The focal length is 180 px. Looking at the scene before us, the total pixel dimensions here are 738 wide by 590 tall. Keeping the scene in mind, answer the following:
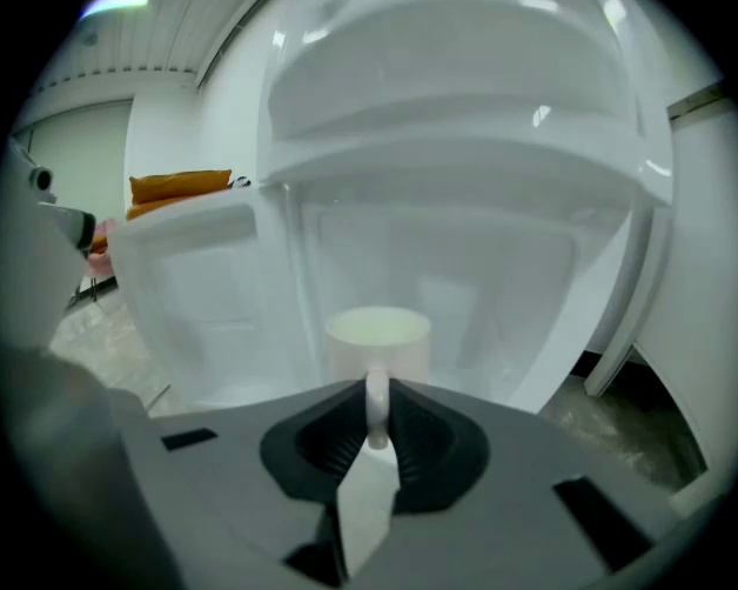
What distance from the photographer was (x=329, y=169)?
113mm

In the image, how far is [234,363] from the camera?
0.243m

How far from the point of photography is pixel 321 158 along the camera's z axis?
0.097 metres

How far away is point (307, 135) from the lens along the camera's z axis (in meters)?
0.086

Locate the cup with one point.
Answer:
(378, 341)

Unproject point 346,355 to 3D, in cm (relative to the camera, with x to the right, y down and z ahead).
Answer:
(-1.6, 4.2, 11.8)

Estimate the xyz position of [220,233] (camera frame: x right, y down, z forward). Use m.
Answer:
(-0.177, -0.072, 0.170)

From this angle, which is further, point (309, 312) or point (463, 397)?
point (309, 312)

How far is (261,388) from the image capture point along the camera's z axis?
0.271 m

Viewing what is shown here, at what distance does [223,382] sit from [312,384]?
0.167 meters

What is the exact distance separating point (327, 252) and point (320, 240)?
1.4 centimetres

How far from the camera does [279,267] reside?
0.177 metres

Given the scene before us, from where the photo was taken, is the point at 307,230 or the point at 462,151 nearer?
the point at 462,151

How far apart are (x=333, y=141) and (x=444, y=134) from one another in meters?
0.061

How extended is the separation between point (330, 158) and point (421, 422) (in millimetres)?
156

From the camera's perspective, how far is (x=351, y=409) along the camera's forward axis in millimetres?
82

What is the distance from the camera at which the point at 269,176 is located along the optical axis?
4.96 inches

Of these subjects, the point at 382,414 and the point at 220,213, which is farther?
the point at 220,213
